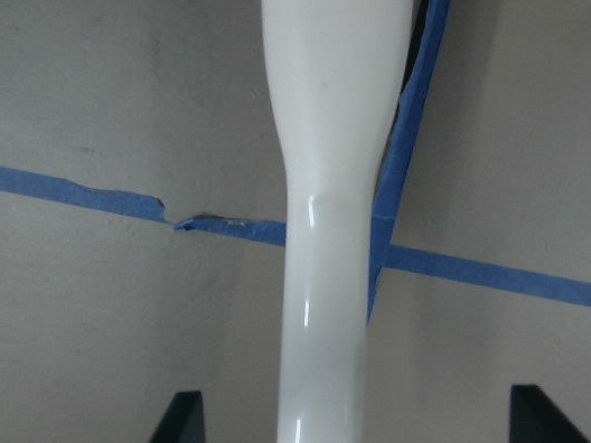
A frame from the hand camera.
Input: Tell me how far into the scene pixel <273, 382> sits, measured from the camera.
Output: About 9.0 in.
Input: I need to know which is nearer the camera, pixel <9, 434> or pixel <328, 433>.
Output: Pixel <328, 433>.
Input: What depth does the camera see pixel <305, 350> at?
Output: About 5.3 in.
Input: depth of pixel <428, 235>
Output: About 7.8 in.
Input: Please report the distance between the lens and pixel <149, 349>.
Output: About 8.9 in.
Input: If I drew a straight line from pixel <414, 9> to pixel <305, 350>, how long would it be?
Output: About 4.6 in.
